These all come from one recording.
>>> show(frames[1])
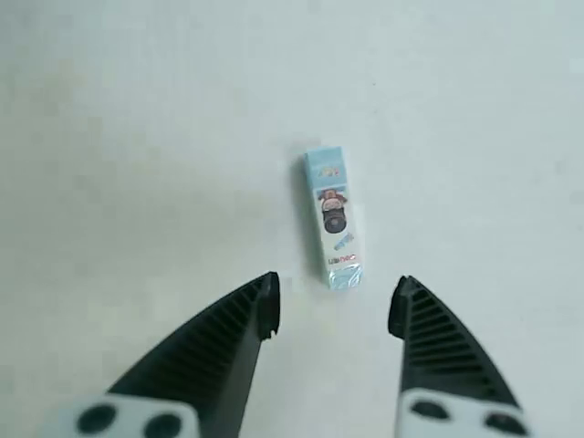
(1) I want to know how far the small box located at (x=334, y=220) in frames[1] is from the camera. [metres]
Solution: 0.192 m, roughly.
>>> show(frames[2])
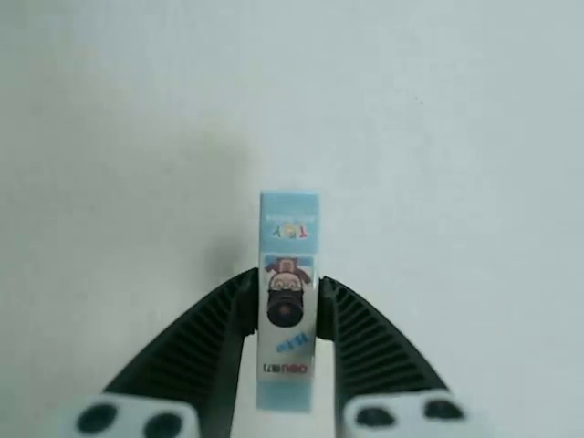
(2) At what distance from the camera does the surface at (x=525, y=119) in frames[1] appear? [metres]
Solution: About 0.198 m from the camera.
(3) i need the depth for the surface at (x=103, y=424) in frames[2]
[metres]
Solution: Somewhere near 0.075 m.
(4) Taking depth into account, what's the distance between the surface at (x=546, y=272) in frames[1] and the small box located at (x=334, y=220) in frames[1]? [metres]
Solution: Just about 0.116 m.
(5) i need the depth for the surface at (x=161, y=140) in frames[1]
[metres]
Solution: 0.190 m or so.
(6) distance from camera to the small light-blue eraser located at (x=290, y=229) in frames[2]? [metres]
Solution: 0.125 m.
